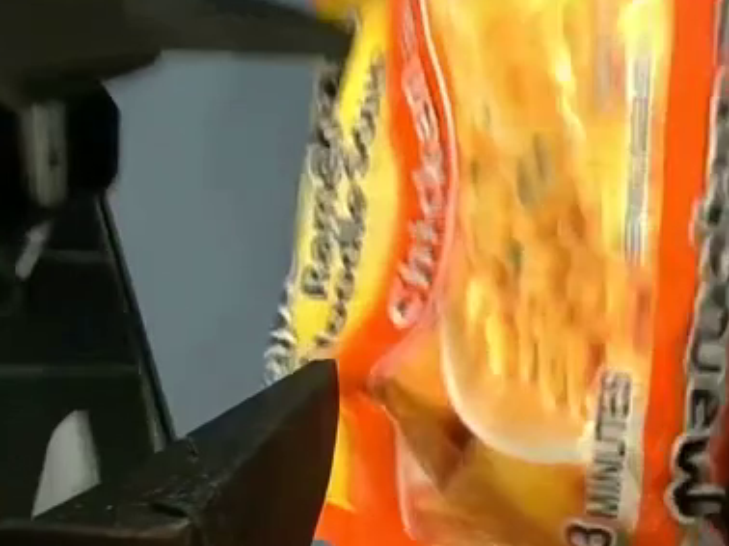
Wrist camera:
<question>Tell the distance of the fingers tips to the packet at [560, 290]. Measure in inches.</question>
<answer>1.1 in.</answer>
